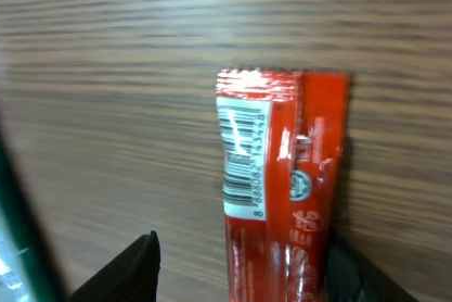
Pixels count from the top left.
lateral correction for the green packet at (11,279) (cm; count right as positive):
-10.7
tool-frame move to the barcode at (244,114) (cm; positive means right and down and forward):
0.1, -3.7, 0.8
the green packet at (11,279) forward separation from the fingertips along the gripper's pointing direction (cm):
4.4
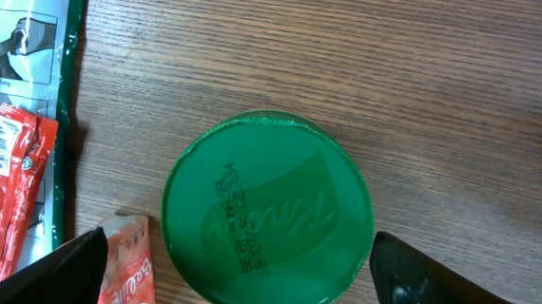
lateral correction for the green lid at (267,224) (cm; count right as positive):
0.9
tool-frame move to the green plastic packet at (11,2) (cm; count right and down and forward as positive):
-12.9, -6.7, 11.4
